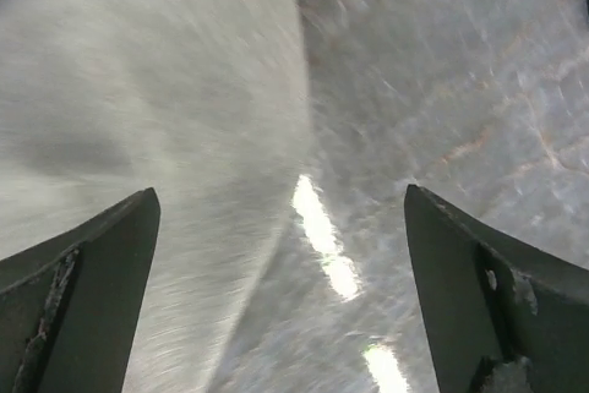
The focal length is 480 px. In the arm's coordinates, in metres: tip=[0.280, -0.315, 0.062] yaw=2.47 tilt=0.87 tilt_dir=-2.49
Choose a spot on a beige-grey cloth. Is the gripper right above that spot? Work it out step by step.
Beige-grey cloth: pixel (114, 53)
Spot straight below the gripper: (247, 180)
Error right in the image ≈ -0.050 m
Error up in the image ≈ 0.051 m
Image right, in the arm's axes = (cos(yaw), sin(yaw)) = (cos(2.47), sin(2.47)) = (-0.783, 0.622)
Image up, in the arm's axes = (-sin(yaw), cos(yaw)) = (-0.622, -0.783)
Move = error right · image right + error up · image up = -0.050 · (-0.783, 0.622) + 0.051 · (-0.622, -0.783) = (0.007, -0.071) m
Target = tip + move = (0.280, -0.315) + (0.007, -0.071) = (0.287, -0.386) m
Distance to move = √(0.007² + (-0.071)²) = 0.071 m
Lined up (within 0.02 m)? 0.071 ≥ 0.02, so no
